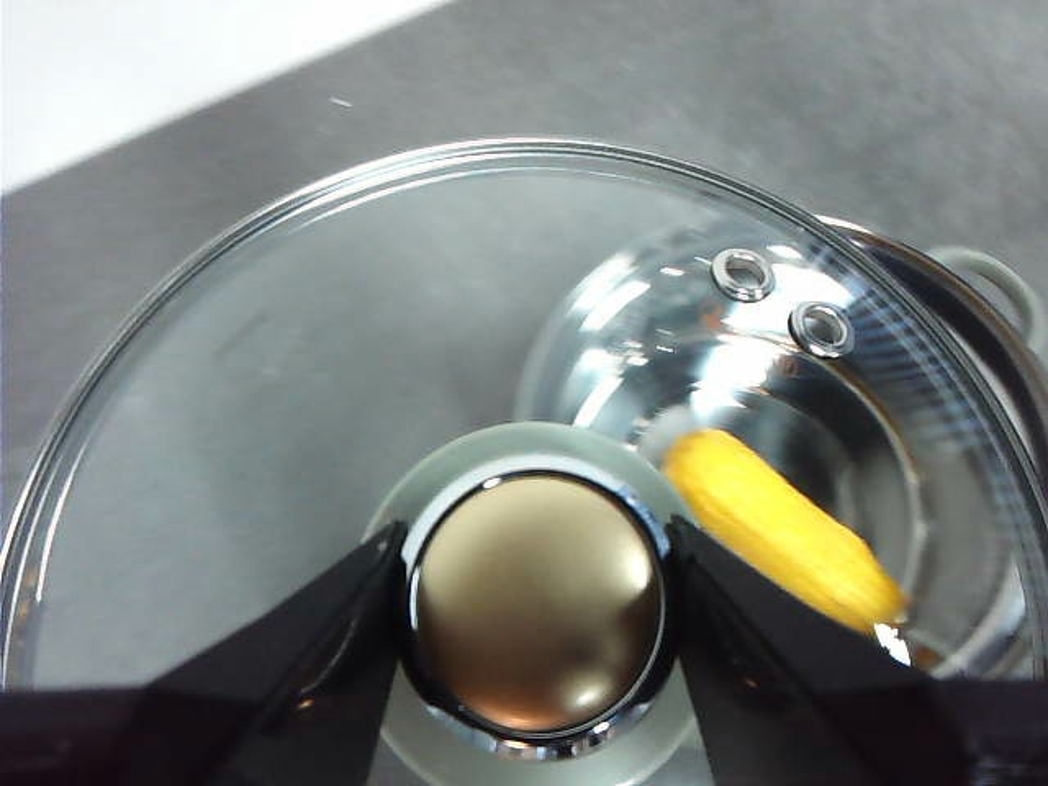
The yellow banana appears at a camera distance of 14.7 in.
